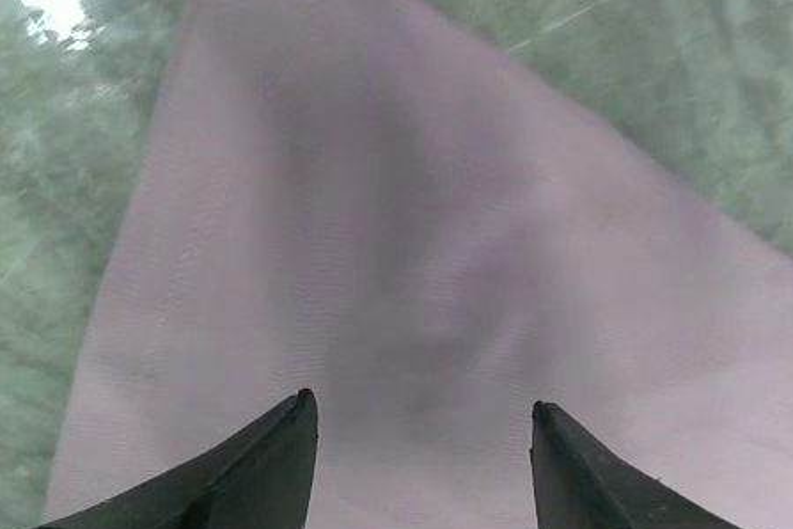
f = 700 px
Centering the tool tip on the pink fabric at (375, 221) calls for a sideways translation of 12 millimeters left.
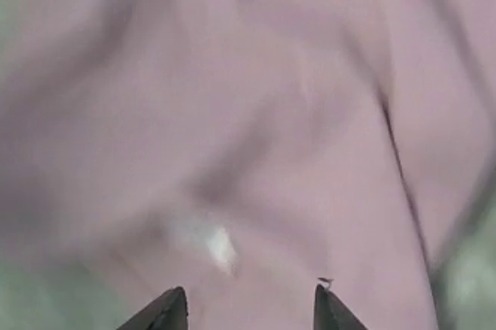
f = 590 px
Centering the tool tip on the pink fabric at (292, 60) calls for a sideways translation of 15 millimeters right.
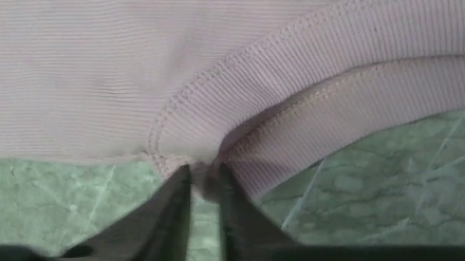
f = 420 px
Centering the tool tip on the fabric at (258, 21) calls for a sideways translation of 19 millimeters right.
